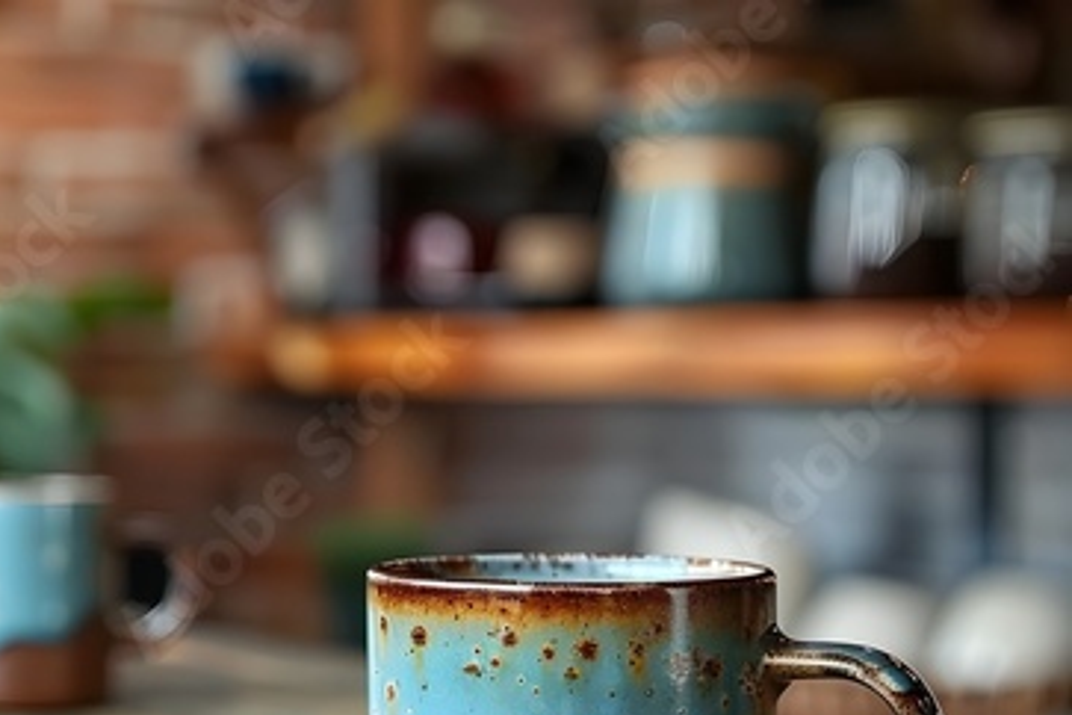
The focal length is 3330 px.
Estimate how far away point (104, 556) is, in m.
0.987
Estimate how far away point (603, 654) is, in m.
0.682
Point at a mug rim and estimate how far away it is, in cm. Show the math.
Location: (556, 562)
Opposite edges: (367, 571), (772, 571)
Size in pixels = 772 - 367 = 405 px
Real size: about 8.8 cm
Distance from the camera = focal length * real size / size in pixels = 3330 * 8.8 / 405 = 72.4 cm
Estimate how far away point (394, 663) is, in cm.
69.8
